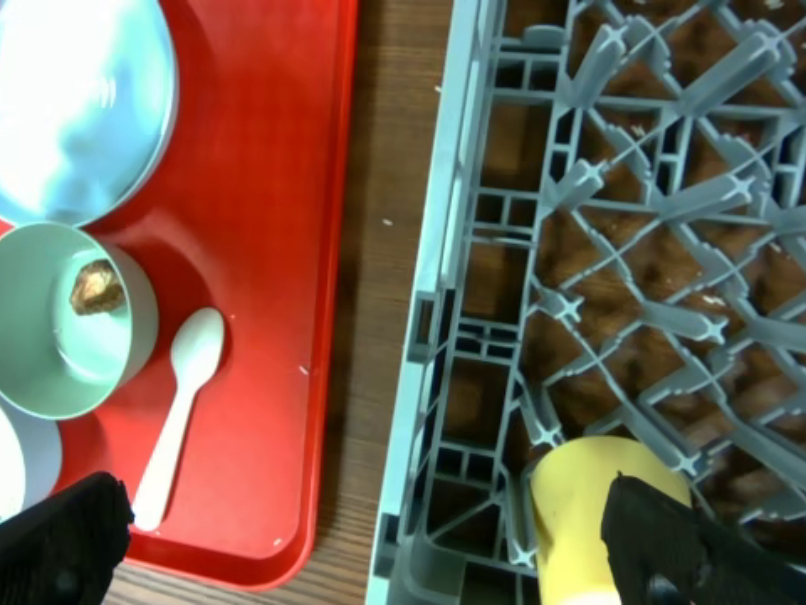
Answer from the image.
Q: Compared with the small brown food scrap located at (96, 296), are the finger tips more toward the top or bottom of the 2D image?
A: bottom
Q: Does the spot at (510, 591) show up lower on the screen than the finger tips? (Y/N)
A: Y
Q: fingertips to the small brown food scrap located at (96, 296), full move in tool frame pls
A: left: 164 mm, down: 64 mm, forward: 229 mm
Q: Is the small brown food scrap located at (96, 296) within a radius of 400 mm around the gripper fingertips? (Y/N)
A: Y
